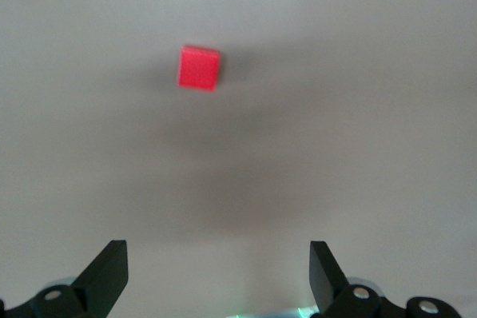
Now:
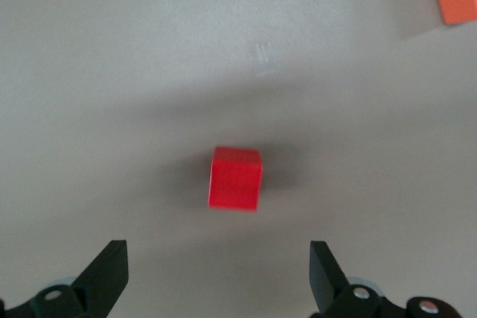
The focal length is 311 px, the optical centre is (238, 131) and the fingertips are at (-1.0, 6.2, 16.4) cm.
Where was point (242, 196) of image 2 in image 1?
[203, 79]
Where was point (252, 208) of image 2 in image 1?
[211, 88]
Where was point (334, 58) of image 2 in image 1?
out of view
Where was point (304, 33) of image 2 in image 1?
out of view
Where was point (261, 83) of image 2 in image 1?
out of view
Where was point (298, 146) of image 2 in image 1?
[251, 47]
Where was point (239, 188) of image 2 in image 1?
[201, 73]
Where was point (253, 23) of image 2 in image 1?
out of view
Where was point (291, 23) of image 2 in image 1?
out of view
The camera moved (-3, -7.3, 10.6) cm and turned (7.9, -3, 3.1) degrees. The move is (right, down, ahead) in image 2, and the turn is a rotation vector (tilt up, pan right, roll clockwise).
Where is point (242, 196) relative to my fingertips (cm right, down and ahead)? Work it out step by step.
Same point in image 1: (203, 79)
Lens distortion: small
Corrected for the turn = (203, 79) rotated by (-7.9, 3, -3.1) degrees = (218, 124)
Disparity in y = 124 - 196 = -72 px
Pixels from centre = 124 - 131 = -7 px
Depth = (focal length * move down - pixels from centre * move ahead) / disparity = (311 * (-7.3) - (-7) * 10.6) / (-72) = (-2270.3 - (-74.2)) / (-72) = -2196.1 / (-72) = 30.5 cm
Right of the camera = (x - centre x) * depth / focal length = (242 - 238) * 30.5 / 311 = 0.4 cm
Down from the camera = (y - centre y) * depth / focal length = (196 - 131) * 30.5 / 311 = 6.4 cm
From the fingertips = (right, down, depth) - fingertips = (0.4, 6.4, 30.5) - (-1.0, 6.2, 16.4) = (1.4, 0.2, 14.1) cm
Between the fingers? no
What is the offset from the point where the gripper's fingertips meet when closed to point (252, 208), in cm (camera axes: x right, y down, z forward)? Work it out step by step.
Same point in image 1: (211, 88)
Lens distortion: small
Corrected for the turn = (211, 88) rotated by (-7.9, 3, -3.1) degrees = (226, 132)
Disparity in y = 132 - 208 = -76 px
Pixels from centre = 132 - 131 = 1 px
Depth = (focal length * move down - pixels from centre * move ahead) / disparity = (311 * (-7.3) - 1 * 10.6) / (-76) = (-2270.3 - 10.6) / (-76) = -2280.9 / (-76) = 30.0 cm
Right of the camera = (x - centre x) * depth / focal length = (252 - 238) * 30.0 / 311 = 1.4 cm
Down from the camera = (y - centre y) * depth / focal length = (208 - 131) * 30.0 / 311 = 7.4 cm
From the fingertips = (right, down, depth) - fingertips = (1.4, 7.4, 30.0) - (-1.0, 6.2, 16.4) = (2.4, 1.2, 13.6) cm
Between the fingers? no
